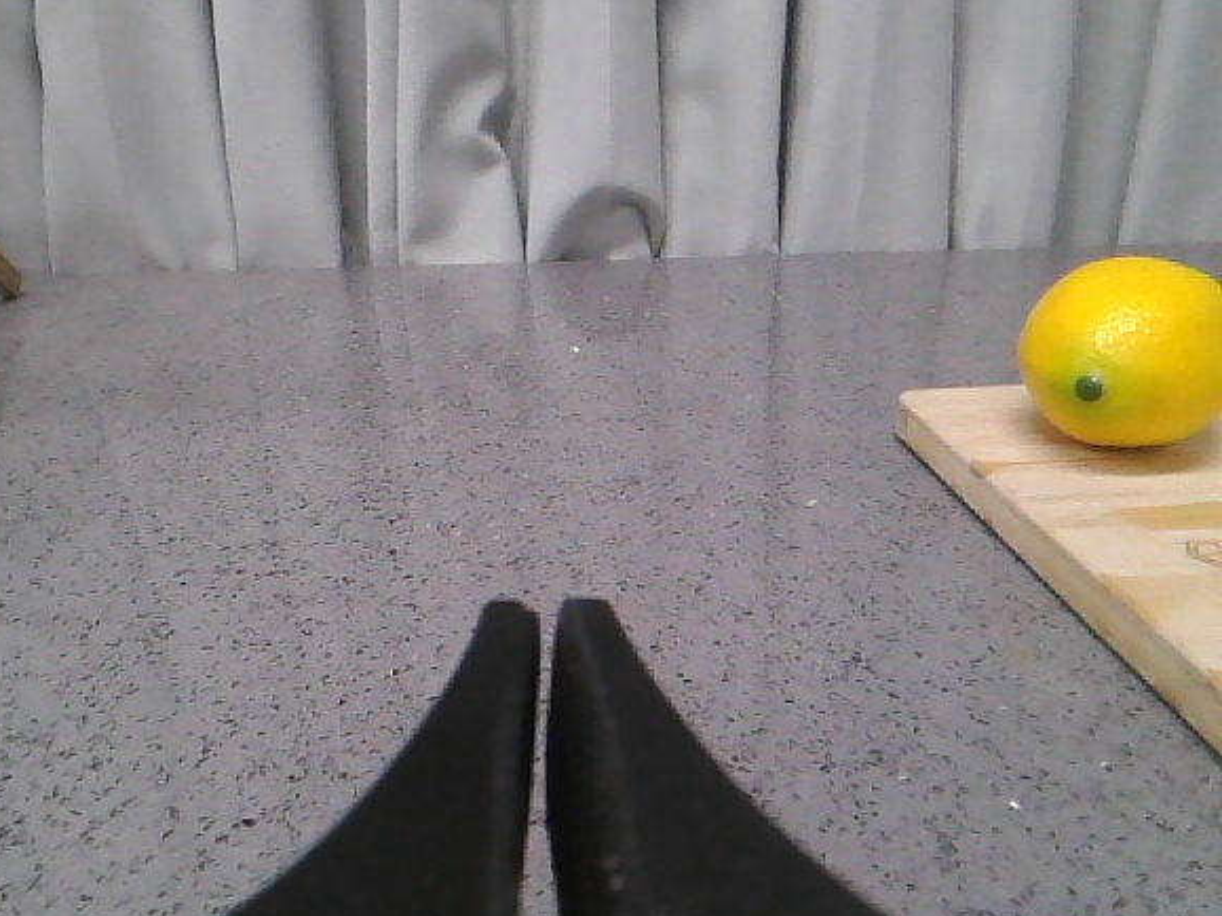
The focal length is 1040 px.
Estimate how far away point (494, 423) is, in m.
0.452
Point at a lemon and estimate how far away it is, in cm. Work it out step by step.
Pixel: (1121, 340)
Edge pixels: (1119, 258), (1119, 444)
Size in the image = 444 - 258 = 186 px
Physical size: about 6.4 cm
Distance = focal length * physical size / size in the image = 1040 * 6.4 / 186 = 35.8 cm
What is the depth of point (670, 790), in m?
0.077
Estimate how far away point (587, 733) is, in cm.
8.6
